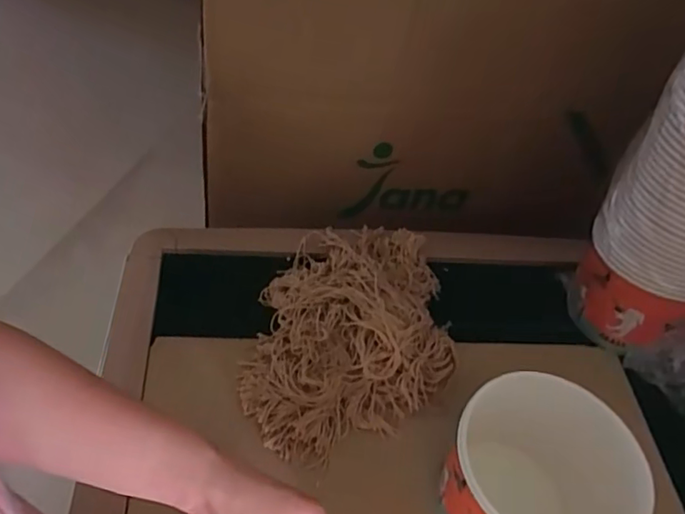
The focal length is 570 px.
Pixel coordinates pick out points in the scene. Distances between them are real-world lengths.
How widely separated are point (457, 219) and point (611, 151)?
0.236 m

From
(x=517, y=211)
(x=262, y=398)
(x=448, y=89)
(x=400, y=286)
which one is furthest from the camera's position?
(x=517, y=211)

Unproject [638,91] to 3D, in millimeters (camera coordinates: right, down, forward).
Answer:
(400, -225, 839)

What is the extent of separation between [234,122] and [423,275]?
1.145ft

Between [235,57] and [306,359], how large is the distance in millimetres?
413

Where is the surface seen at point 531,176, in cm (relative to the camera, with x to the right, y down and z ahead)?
(28.8, -12.3, 92.3)

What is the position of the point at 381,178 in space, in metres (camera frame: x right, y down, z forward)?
(0.058, -0.123, 0.915)

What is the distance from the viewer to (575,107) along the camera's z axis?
85.5cm

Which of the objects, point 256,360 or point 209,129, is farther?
point 209,129

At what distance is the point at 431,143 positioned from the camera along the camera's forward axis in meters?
0.873

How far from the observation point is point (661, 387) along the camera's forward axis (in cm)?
76.5

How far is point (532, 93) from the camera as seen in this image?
32.87 inches

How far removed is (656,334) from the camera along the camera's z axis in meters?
0.729

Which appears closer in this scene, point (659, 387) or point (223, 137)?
point (659, 387)

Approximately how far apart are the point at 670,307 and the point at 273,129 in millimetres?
552

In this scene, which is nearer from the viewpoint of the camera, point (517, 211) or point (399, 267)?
point (399, 267)

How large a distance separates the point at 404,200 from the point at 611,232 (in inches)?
13.15

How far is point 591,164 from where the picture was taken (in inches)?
35.84

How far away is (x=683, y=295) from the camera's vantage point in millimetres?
666

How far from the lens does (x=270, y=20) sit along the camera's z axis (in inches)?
28.12

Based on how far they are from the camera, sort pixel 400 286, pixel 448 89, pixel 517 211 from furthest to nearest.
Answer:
pixel 517 211 → pixel 448 89 → pixel 400 286

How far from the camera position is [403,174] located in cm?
90.9

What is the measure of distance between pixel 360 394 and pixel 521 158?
466mm
